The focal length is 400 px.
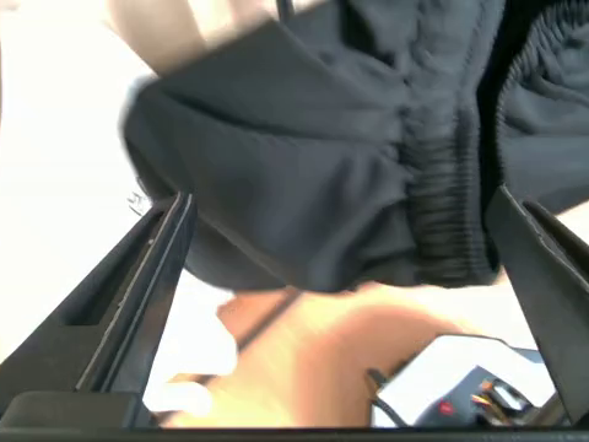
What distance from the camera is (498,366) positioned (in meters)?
0.989

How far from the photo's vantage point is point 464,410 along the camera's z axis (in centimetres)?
96.4

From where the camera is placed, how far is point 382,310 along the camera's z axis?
4.391 feet

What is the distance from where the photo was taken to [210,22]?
2.289 feet

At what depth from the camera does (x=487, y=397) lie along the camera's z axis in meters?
0.971

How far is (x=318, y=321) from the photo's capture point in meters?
1.328

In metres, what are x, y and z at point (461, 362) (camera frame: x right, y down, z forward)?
(0.436, 0.369, 1.014)

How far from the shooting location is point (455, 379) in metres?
0.997

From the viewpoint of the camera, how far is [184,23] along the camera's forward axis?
0.671 m

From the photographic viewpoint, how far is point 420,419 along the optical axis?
0.957 meters
